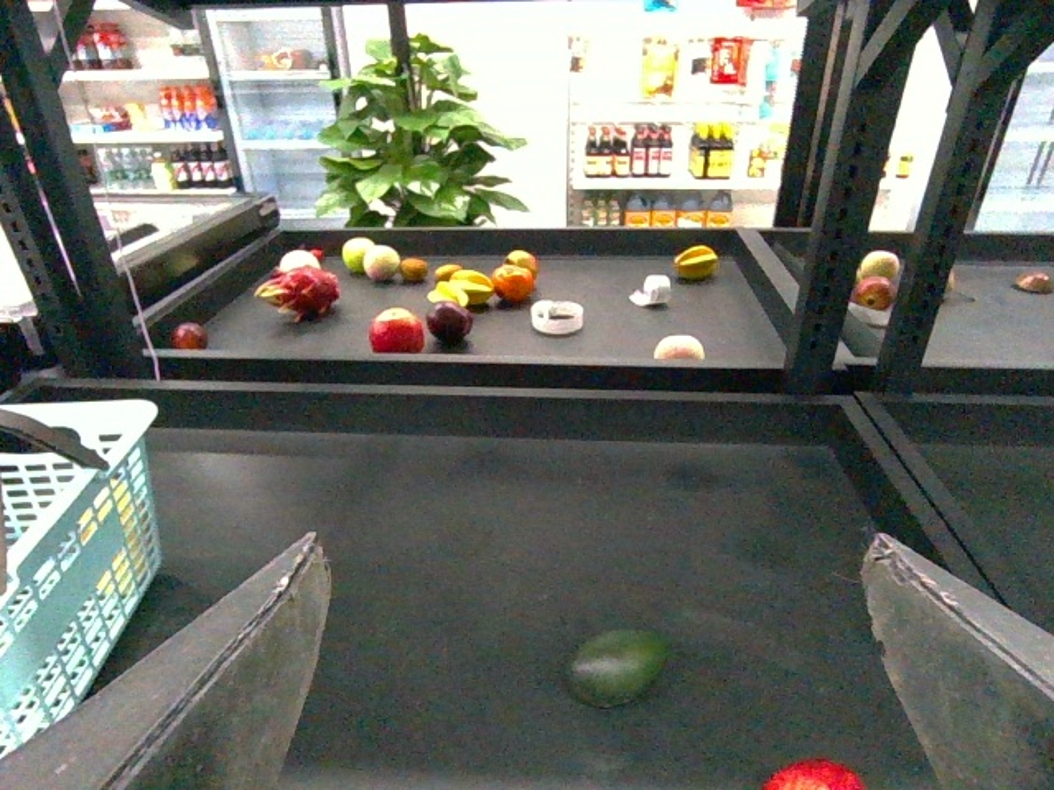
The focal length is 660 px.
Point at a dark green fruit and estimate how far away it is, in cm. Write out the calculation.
Position in the image: (616, 665)
Endpoints: (582, 699), (650, 632)
Span in pixels = sqrt((650 - 582)^2 + (699 - 632)^2) = 95 px
True span: about 8.2 cm
Depth = focal length * true span / span in pixels = 660 * 8.2 / 95 = 57.0 cm
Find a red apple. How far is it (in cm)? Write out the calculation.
Position in the image: (397, 329)
Endpoints: (369, 329), (422, 329)
Span in pixels = 422 - 369 = 53 px
True span: about 8.9 cm
Depth = focal length * true span / span in pixels = 660 * 8.9 / 53 = 110.8 cm
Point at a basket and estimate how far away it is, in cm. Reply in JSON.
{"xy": [78, 525], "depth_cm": 52.7}
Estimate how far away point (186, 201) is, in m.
1.571
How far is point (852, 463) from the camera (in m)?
0.816
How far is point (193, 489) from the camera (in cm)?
83.6
